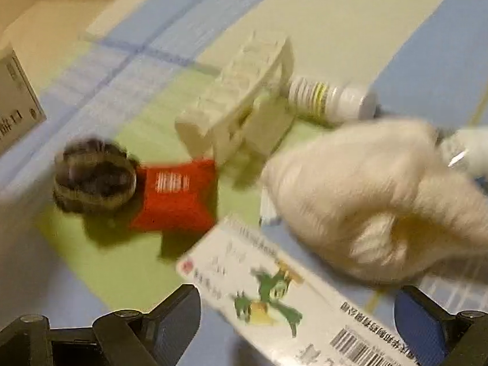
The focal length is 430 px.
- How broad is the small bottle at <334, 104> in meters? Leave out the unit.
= 0.022
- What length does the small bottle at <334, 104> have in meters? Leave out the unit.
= 0.054
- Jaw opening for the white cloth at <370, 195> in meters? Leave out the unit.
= 0.069
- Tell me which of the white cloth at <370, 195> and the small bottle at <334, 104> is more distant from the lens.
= small bottle
